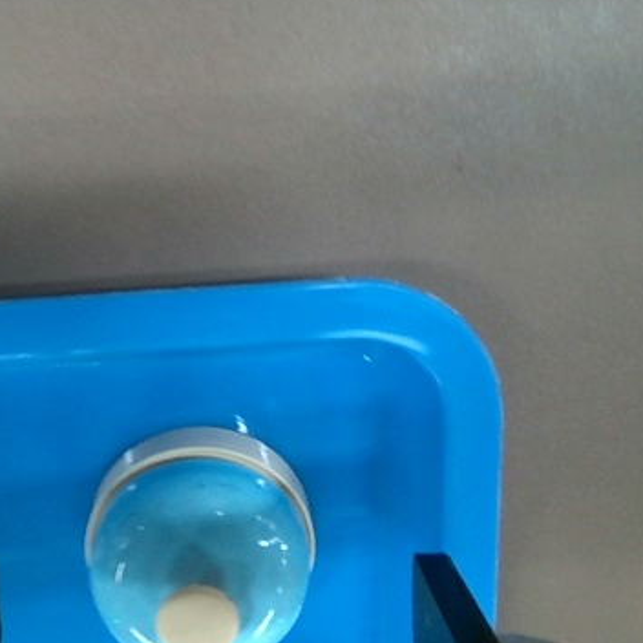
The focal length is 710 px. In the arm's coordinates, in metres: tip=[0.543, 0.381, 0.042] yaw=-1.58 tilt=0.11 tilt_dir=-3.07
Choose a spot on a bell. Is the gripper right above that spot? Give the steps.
Bell: at (201, 548)
Where the gripper would land: (205, 546)
Gap right in the image ≈ -0.001 m
Gap up in the image ≈ -0.001 m
Image right, in the arm's axes = (cos(yaw), sin(yaw)) = (cos(-1.58), sin(-1.58)) = (-0.009, -1.000)
Image up, in the arm's axes = (-sin(yaw), cos(yaw)) = (1.000, -0.009)
Move = gap right × image right + gap up × image up = -0.001 × (-0.009, -1.000) + (-0.001) × (1.000, -0.009) = (-0.001, 0.001) m
Target = tip + move = (0.543, 0.381) + (-0.001, 0.001) = (0.542, 0.382) m
Distance to move = √((-0.001)² + 0.001²) = 0.001 m
Lined up (within 0.02 m)? 0.001 < 0.02, so yes
